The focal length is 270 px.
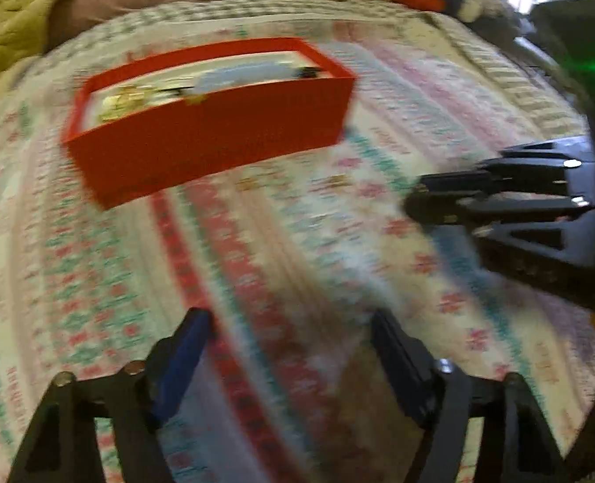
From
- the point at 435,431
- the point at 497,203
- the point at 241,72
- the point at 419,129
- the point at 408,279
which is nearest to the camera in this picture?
the point at 435,431

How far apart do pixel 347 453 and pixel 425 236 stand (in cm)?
13.0

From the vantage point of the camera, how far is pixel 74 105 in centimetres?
11.0

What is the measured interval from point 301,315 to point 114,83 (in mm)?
209

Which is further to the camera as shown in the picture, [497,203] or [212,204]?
[212,204]

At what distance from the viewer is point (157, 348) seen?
77 mm

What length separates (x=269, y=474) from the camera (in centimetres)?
8.1

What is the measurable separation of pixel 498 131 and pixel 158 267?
0.380 metres

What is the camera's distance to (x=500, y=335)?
12.3cm

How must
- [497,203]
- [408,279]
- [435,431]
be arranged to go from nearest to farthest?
[435,431] → [497,203] → [408,279]

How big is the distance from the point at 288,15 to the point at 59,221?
16.15 inches

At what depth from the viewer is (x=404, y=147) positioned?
0.645ft

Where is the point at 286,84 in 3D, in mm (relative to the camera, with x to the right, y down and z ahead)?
(-6, -87, 133)

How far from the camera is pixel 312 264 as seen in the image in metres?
0.136

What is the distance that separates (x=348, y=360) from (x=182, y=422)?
0.079m

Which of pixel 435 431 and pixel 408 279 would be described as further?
pixel 408 279

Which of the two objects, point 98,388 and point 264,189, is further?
point 264,189

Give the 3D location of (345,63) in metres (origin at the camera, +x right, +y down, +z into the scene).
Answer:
(0.059, -0.211, 0.267)

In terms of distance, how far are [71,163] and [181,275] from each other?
0.148 metres

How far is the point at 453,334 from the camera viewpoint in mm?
124

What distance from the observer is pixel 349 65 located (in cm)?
26.6

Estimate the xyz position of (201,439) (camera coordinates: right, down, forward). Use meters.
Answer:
(-0.039, 0.083, 0.085)

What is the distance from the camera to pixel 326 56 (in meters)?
0.166
